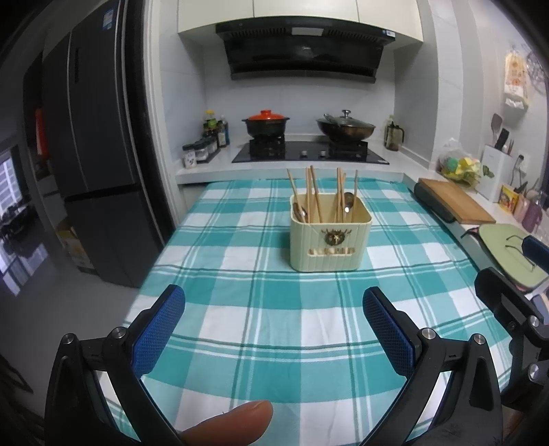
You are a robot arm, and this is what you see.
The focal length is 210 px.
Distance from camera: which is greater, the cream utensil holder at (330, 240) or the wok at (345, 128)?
I think the wok.
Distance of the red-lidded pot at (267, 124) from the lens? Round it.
Roughly 94 cm from the viewpoint.
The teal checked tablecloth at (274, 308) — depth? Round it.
Looks like 37 cm.
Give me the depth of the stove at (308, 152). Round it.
Looks like 100 cm.
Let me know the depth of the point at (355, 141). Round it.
It's roughly 97 cm from the lens.
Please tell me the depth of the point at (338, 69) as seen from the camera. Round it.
Looks like 94 cm.
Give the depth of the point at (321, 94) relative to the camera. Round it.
Its depth is about 111 cm.
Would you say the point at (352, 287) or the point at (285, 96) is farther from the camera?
That would be the point at (285, 96).
